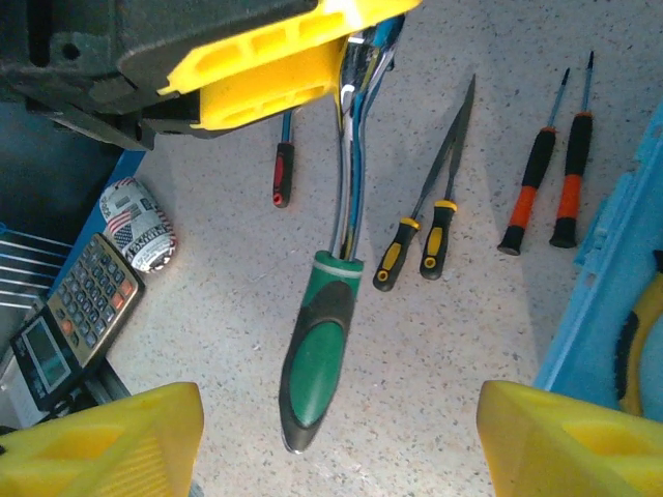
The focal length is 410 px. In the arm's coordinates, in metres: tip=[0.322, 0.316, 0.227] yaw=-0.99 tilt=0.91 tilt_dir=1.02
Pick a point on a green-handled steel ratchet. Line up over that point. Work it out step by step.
Green-handled steel ratchet: pixel (316, 352)
Going straight down, the gripper lands at: (494, 396)
Error right in the image ~ -0.017 m
Error up in the image ~ 0.014 m
Image right, in the arm's axes = (cos(yaw), sin(yaw)) = (cos(-0.99), sin(-0.99)) = (0.549, -0.836)
Image up, in the arm's axes = (-sin(yaw), cos(yaw)) = (0.836, 0.549)
Move = error right * image right + error up * image up = -0.017 * (0.549, -0.836) + 0.014 * (0.836, 0.549) = (0.002, 0.022) m
Target = tip + move = (0.322, 0.316) + (0.002, 0.022) = (0.324, 0.338) m
Distance to move = sqrt(0.002**2 + 0.022**2) = 0.022 m
Lined up before the move (within 0.02 m)? 0.022 >= 0.02, so no
